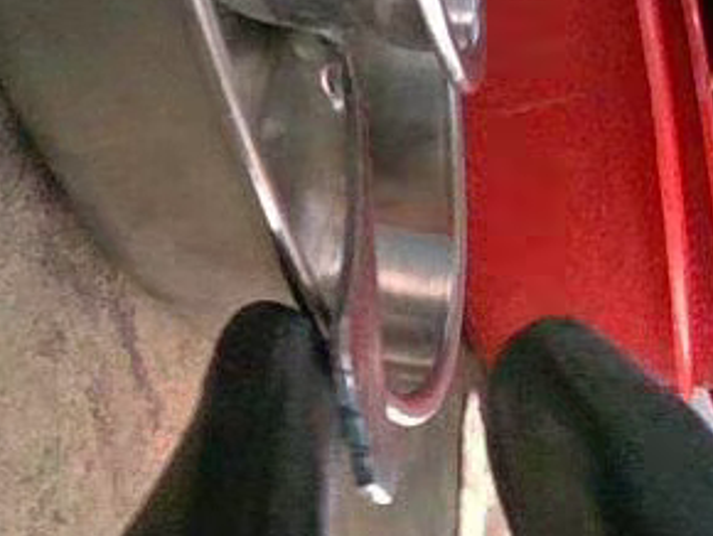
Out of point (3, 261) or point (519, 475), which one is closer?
point (519, 475)

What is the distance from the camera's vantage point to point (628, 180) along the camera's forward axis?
36.8 centimetres

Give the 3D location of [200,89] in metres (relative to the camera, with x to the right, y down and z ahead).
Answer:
(-0.017, -0.019, 0.106)

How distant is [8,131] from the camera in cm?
12.1

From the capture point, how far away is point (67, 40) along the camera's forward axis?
10.6 centimetres

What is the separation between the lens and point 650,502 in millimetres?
69

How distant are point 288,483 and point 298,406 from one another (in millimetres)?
11

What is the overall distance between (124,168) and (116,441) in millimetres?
48

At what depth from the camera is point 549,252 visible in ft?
1.296

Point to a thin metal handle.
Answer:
[360,202]

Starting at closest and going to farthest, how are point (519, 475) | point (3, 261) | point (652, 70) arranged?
point (519, 475) < point (3, 261) < point (652, 70)

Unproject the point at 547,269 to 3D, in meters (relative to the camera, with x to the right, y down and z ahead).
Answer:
(0.076, 0.000, 0.401)

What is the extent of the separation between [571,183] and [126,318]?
255 mm

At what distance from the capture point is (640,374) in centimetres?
8.7

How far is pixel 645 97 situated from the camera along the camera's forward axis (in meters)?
0.357

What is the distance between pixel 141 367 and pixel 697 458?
0.103 metres

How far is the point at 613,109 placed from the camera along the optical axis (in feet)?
1.189

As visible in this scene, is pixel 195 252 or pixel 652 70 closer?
pixel 195 252
